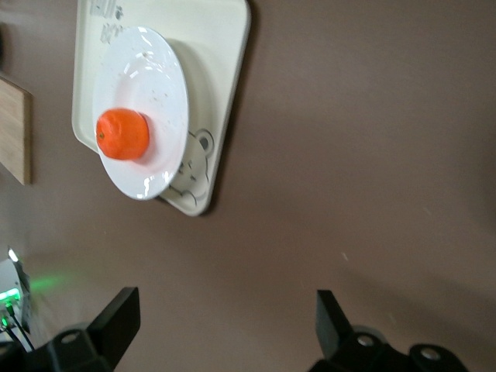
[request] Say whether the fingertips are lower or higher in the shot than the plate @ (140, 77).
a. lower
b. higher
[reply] a
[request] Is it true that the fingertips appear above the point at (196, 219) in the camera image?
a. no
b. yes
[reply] a
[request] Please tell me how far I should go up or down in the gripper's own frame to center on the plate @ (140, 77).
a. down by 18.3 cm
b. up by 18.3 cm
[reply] b
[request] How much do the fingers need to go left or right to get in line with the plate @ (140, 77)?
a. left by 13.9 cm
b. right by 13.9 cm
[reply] a
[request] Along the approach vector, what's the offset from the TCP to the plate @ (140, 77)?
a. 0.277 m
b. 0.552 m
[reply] a
